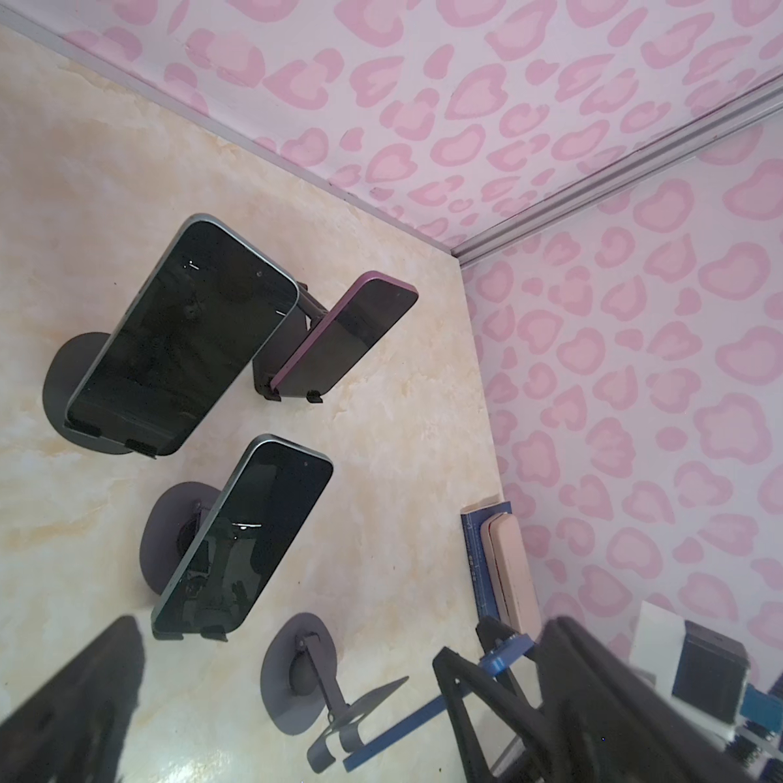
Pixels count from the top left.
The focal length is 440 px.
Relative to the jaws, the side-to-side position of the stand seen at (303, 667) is 0.029 m left.
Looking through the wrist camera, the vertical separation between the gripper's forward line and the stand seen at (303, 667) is 0.282 m down.
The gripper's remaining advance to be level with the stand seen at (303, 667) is 0.178 m.
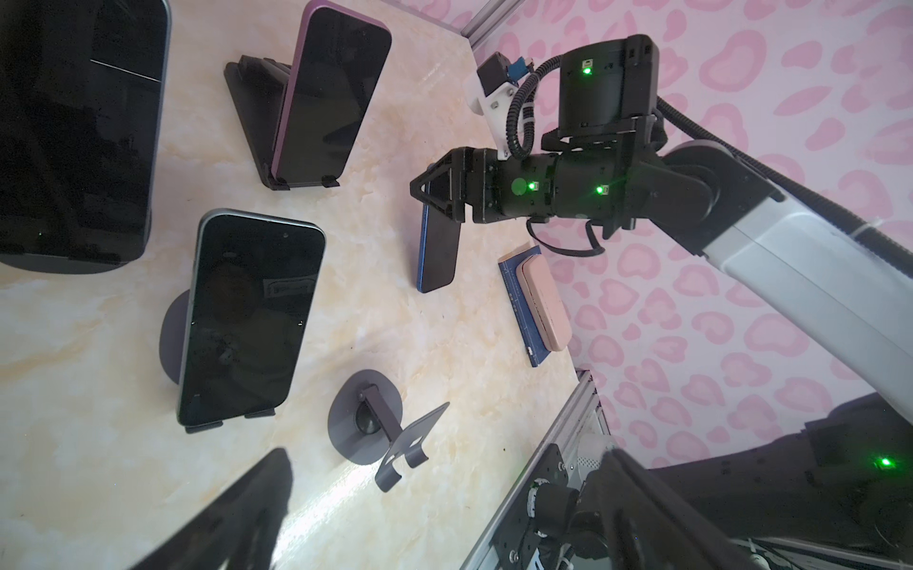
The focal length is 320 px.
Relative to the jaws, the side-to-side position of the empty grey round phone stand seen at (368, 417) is 0.075 m left.
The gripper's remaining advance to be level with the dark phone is 0.118 m.
